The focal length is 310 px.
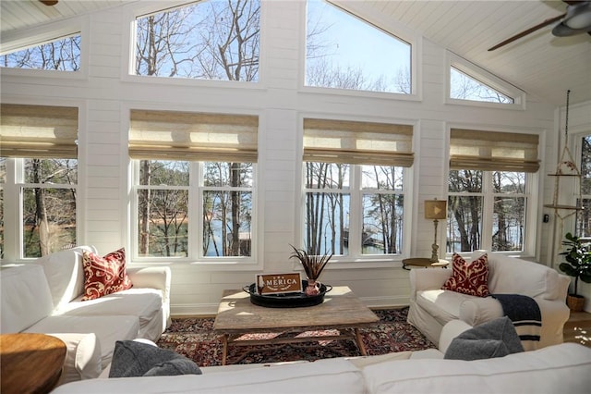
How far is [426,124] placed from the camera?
4.27 meters

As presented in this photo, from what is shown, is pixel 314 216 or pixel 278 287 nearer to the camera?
pixel 278 287

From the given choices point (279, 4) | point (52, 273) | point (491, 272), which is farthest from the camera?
point (279, 4)

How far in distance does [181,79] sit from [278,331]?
9.98 feet

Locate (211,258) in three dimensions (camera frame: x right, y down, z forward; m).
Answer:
(-1.05, 0.77, 3.93)

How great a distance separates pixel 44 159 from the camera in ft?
12.0

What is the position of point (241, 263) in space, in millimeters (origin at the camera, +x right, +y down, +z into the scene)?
(-675, 825, 3900)

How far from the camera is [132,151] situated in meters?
3.65

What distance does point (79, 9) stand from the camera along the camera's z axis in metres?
3.52

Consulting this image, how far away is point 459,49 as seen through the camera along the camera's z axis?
4.18 meters

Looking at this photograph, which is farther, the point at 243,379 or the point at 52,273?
the point at 52,273

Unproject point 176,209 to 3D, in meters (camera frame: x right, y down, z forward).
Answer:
(-1.48, 0.16, 3.89)

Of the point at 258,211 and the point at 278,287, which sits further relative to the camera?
the point at 258,211

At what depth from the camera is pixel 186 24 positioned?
12.8ft

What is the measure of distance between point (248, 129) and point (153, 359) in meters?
3.05

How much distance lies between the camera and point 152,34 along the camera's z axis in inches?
152

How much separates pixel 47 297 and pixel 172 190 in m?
1.72

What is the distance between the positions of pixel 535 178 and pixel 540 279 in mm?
2596

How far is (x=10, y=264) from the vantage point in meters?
3.56

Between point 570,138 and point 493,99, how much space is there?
121cm

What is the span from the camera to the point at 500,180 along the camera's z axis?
15.1ft

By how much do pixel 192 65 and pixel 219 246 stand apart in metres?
2.29

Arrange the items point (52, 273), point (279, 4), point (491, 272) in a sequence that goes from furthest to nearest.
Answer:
point (279, 4)
point (491, 272)
point (52, 273)
